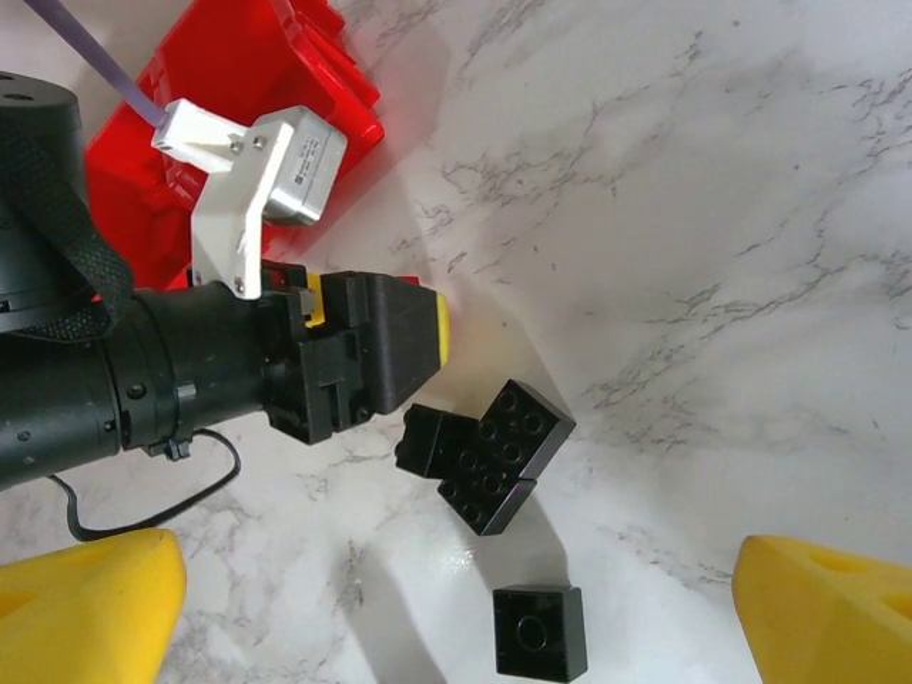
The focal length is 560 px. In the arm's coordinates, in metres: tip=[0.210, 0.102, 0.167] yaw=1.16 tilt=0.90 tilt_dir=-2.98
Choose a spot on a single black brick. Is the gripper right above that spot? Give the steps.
Single black brick: pixel (539, 630)
Spot straight below the gripper: (690, 535)
Gap right in the picture: about -0.056 m
Gap up in the picture: about -0.036 m
Picture right, in the arm's axes = (cos(yaw), sin(yaw)) = (cos(1.16), sin(1.16)) = (0.399, 0.917)
Picture up, in the arm's axes = (-sin(yaw), cos(yaw)) = (-0.917, 0.399)
Move = gap right * picture right + gap up * picture up = -0.056 * (0.399, 0.917) + (-0.036) * (-0.917, 0.399) = (0.011, -0.066) m
New position = tip + move = (0.210, 0.102) + (0.011, -0.066) = (0.221, 0.036) m
Length of the move = sqrt(0.011^2 + (-0.066)^2) = 0.067 m
Lined up (within 0.02 m)? 0.067 >= 0.02, so no
